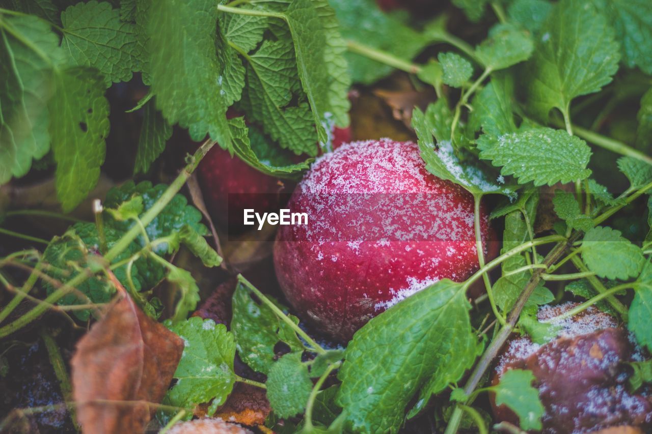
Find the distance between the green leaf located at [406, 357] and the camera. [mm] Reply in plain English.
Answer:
From where the picture was taken, the green leaf located at [406, 357] is about 223 mm away.
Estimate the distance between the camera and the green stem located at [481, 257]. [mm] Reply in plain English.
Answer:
In this image, the depth of the green stem located at [481, 257] is roughly 233 mm.
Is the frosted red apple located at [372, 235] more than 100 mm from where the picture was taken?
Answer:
Yes
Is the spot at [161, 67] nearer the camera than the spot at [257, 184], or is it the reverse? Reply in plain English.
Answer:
Of the spot at [161, 67] and the spot at [257, 184], the one in front from the camera's view is the spot at [161, 67].
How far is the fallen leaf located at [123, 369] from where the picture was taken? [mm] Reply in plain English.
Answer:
From the viewpoint of this photo, the fallen leaf located at [123, 369] is 212 mm away.
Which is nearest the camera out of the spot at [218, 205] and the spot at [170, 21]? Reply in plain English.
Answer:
Looking at the spot at [218, 205] and the spot at [170, 21], the camera sits closer to the spot at [170, 21].
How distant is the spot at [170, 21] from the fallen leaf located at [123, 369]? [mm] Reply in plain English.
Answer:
The vector from the fallen leaf located at [123, 369] to the spot at [170, 21] has a length of 107 mm.
